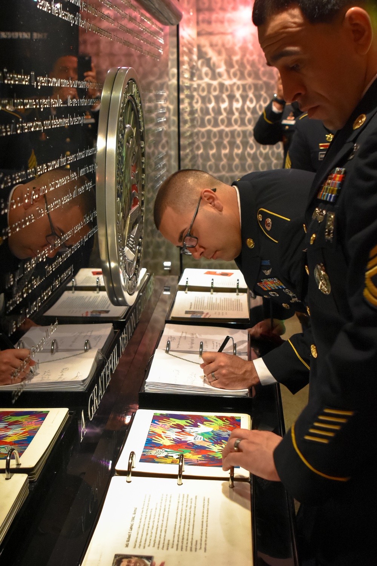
At what distance from the camera does the soldier wearing eyeglasses at (254, 251) appear?
Its depth is about 217 cm.

Is the military dress uniform jacket at (277, 259) less than 350 cm out from the lens? (yes/no)
Yes.

How far does the camera sit from the large metal medallion at (121, 184)?
189 cm from the camera.

Is the memorial book at (178, 440) less than 300 cm from the camera? (yes/no)
Yes.

The spot at (242, 403) — depth?
Its depth is about 180 cm.

